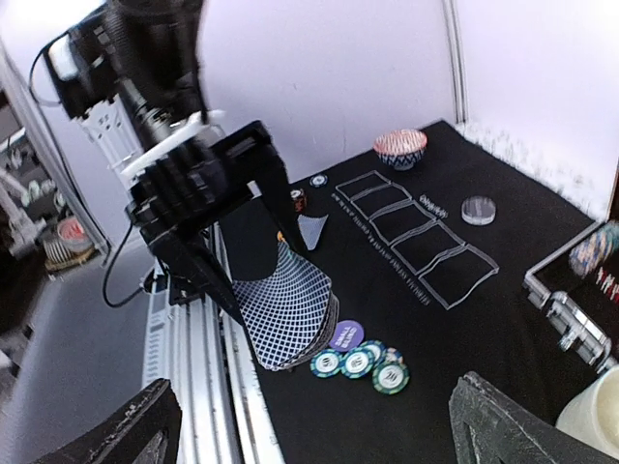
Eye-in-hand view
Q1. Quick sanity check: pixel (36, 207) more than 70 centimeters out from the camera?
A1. yes

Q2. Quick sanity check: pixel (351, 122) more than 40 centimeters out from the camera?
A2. yes

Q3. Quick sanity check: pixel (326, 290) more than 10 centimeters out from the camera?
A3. yes

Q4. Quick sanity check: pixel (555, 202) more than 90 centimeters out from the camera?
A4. no

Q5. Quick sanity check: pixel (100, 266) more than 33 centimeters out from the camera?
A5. yes

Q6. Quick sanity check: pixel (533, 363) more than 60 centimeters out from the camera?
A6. no

